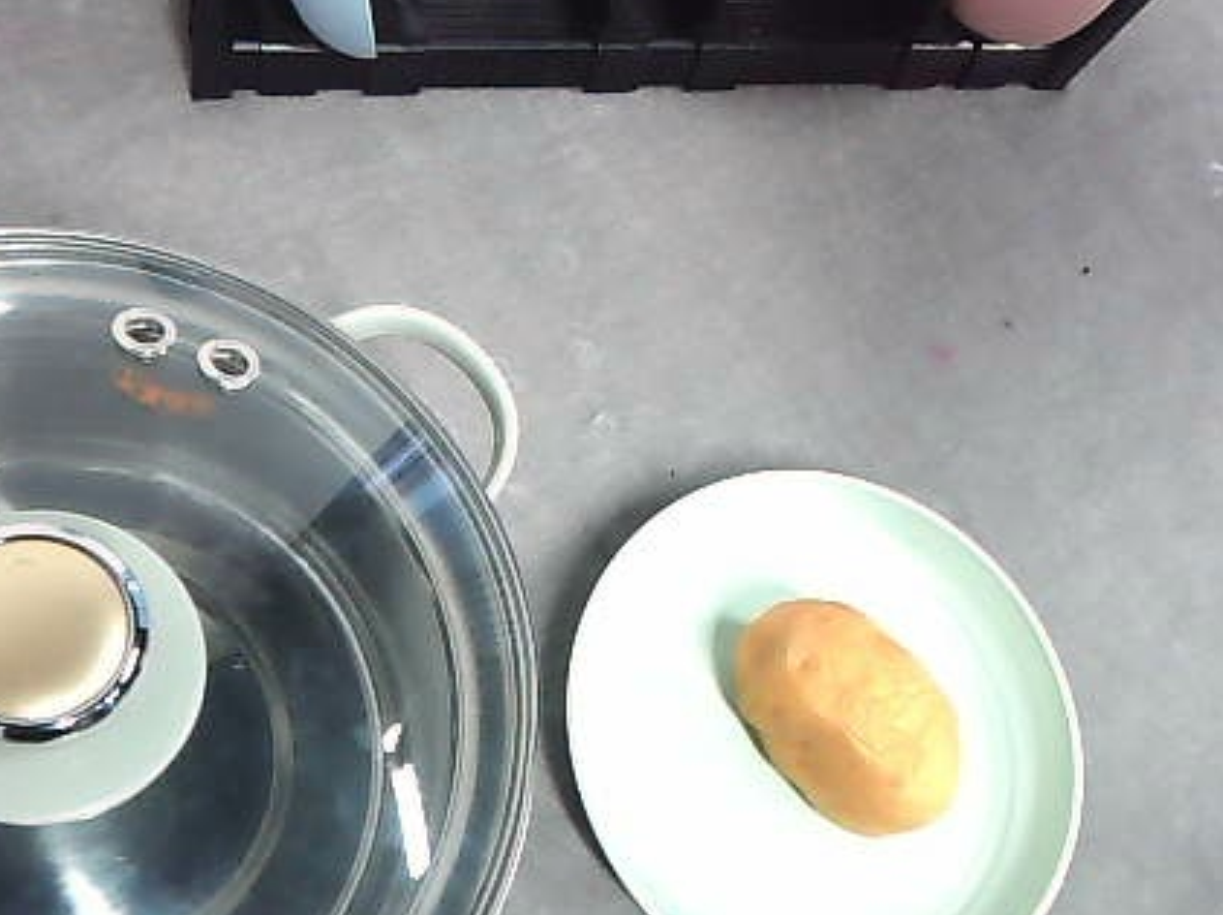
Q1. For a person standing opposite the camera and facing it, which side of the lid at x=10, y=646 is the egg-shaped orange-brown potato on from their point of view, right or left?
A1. Left

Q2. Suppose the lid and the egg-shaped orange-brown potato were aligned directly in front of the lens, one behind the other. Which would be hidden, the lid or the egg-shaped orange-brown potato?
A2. The egg-shaped orange-brown potato

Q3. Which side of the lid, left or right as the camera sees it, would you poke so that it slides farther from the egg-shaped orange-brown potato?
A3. Right

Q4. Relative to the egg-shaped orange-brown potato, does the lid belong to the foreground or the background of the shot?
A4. The foreground

